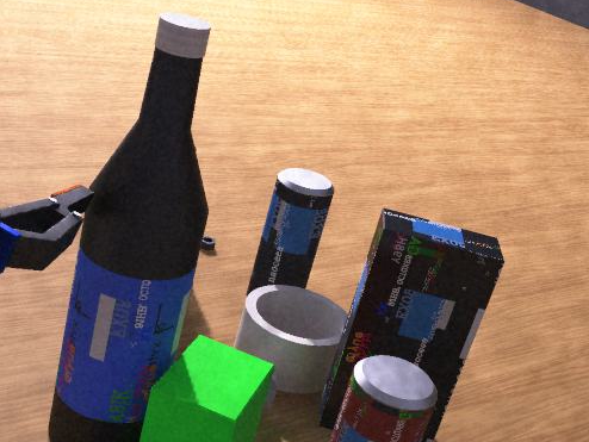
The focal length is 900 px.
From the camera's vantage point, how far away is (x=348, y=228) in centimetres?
107.9

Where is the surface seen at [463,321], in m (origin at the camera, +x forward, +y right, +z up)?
(0.662, 0.123, -0.073)

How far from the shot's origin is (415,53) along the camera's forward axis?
2093 millimetres

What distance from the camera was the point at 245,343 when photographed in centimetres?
74.8

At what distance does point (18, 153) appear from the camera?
1034 millimetres

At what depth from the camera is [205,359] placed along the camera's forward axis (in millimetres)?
600

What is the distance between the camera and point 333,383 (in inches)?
27.23

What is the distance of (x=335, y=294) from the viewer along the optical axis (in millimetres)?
917

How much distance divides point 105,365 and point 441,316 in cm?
24.7

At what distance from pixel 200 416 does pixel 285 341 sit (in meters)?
0.177

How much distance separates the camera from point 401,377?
0.549 m

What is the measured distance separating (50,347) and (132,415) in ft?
0.503

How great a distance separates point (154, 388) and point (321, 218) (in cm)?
29.5

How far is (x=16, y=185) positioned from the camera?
958mm

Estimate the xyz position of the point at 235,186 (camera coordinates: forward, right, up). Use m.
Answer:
(1.107, -0.073, 0.042)

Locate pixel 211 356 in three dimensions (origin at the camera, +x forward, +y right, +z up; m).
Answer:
(0.605, -0.056, -0.092)
